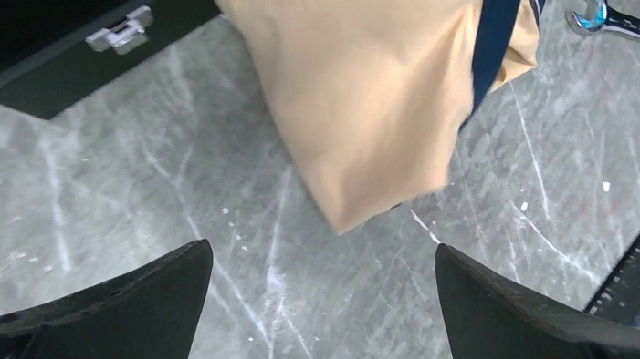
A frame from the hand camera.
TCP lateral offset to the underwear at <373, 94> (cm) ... right: 2.3
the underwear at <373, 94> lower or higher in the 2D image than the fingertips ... higher
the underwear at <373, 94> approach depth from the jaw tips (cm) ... 9.1
